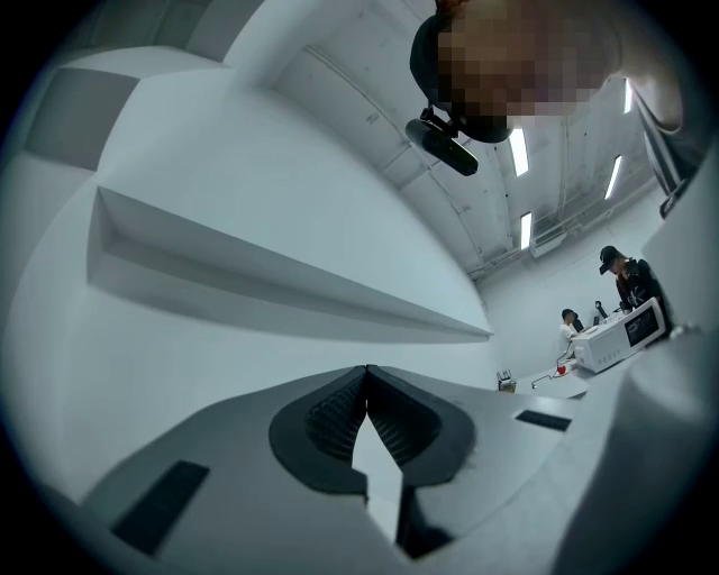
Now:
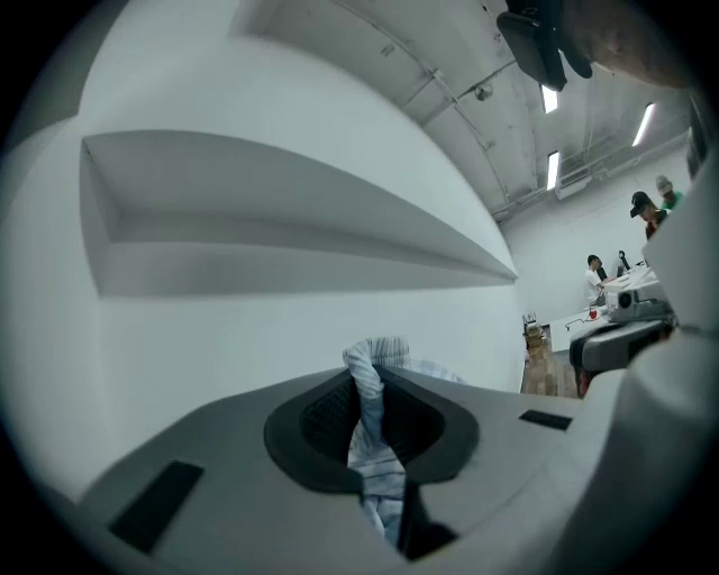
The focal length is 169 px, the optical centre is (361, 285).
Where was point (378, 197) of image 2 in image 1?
[277, 260]
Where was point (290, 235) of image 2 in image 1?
[218, 279]
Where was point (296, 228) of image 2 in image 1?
[224, 275]
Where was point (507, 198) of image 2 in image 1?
[481, 258]
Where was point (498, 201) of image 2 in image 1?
[473, 261]
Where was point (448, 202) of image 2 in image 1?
[377, 264]
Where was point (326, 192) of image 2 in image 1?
[238, 255]
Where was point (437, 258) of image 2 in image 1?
[368, 314]
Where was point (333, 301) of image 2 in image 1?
[235, 333]
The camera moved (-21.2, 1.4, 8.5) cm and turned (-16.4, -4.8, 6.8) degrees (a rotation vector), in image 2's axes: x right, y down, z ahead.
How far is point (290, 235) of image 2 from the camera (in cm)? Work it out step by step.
Match in image 1: (218, 279)
Lens distortion: too large to triangulate
Depth by eye ≈ 29.5 cm
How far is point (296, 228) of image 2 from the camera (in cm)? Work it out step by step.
Match in image 1: (224, 275)
Lens distortion: too large to triangulate
Depth by eye ≈ 30.5 cm
